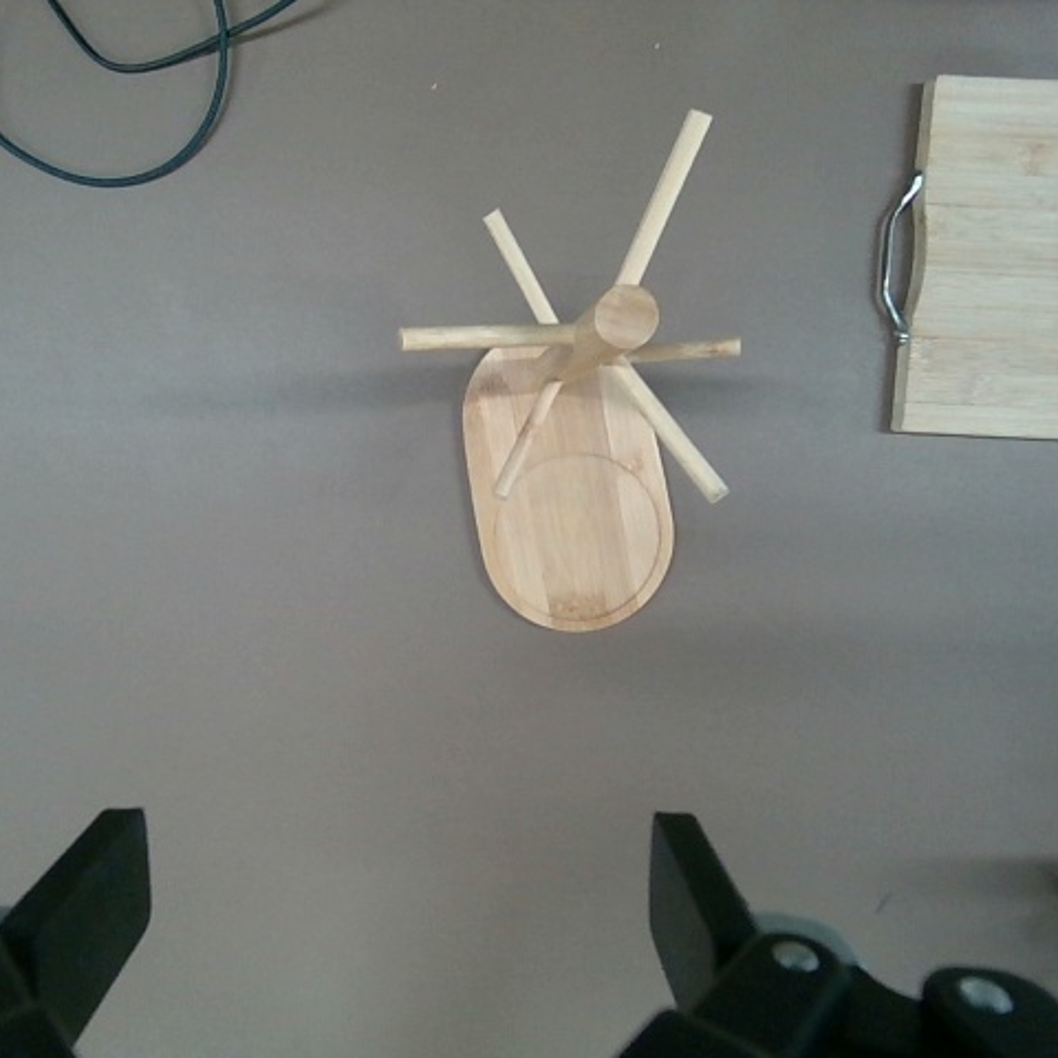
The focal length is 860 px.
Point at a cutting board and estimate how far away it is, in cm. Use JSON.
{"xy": [986, 364], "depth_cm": 59.1}
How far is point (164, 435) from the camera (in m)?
0.612
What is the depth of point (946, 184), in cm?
57.7
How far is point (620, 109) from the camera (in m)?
0.589
